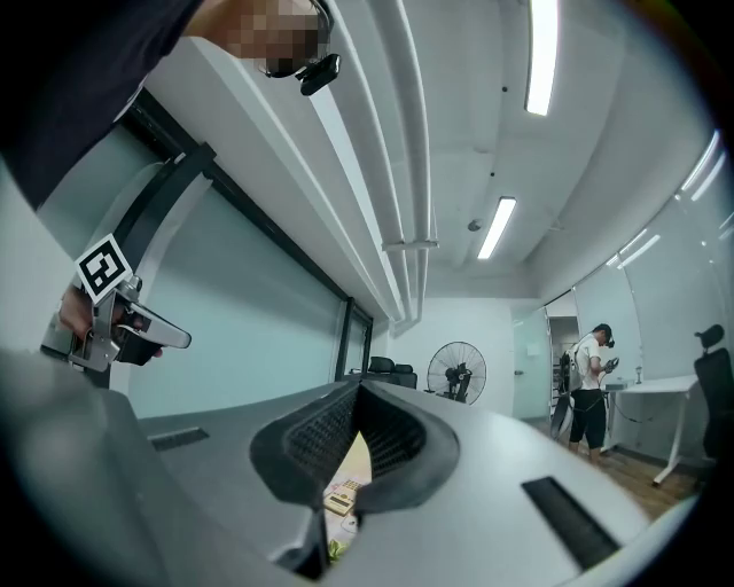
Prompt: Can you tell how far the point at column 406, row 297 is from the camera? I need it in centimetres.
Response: 218.2 cm.

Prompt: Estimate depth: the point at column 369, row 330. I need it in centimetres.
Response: 246.3 cm.

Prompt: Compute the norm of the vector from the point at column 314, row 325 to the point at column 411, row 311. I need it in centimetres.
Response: 179.3 cm.

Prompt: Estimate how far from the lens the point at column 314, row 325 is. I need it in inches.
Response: 52.6 in.

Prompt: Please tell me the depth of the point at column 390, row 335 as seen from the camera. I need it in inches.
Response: 105.7 in.

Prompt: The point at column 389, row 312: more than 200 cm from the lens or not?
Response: Yep.

